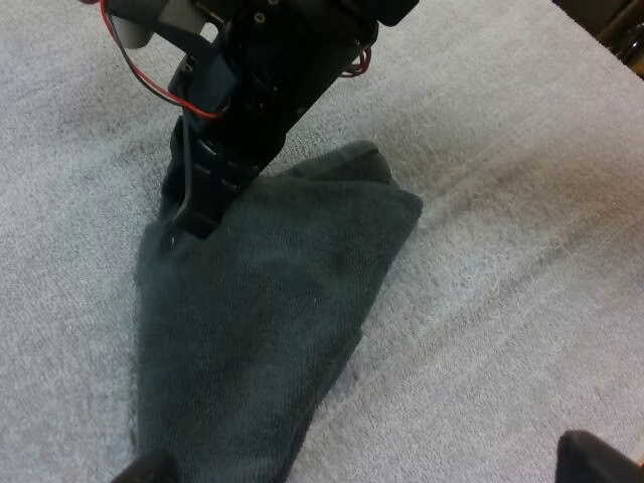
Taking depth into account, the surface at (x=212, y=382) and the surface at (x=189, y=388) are 0.5 in apart.
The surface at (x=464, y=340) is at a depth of 15.4 in.
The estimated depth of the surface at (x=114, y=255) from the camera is 14.1 in.
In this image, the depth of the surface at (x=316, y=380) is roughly 13.4 in.
